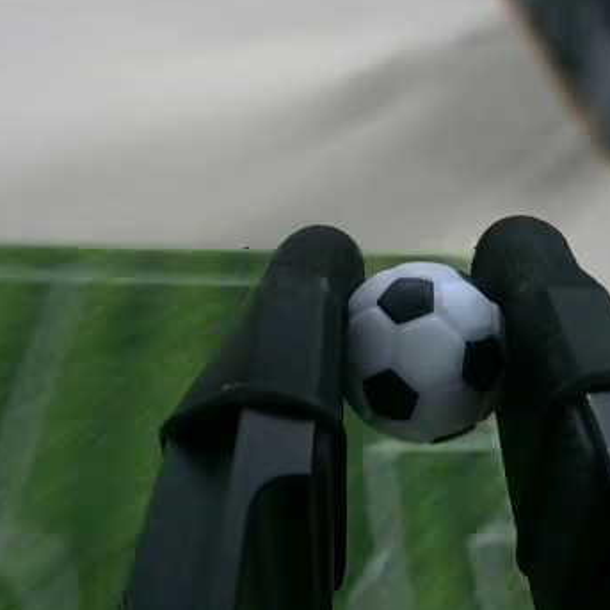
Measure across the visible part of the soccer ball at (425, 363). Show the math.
True size: about 2.1 cm
Endpoints: (425, 262), (425, 443)
Size in pixels = 443 - 262 = 181 px
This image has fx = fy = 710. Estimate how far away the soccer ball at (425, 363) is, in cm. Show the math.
Distance from the camera = focal length * true size / size in pixels = 710 * 2.1 / 181 = 8.2 cm
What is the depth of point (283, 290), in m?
0.08
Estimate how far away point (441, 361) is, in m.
0.08
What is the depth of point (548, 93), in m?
0.28
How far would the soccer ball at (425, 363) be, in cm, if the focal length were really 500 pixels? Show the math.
Distance from the camera = focal length * true size / size in pixels = 500 * 2.1 / 181 = 5.8 cm
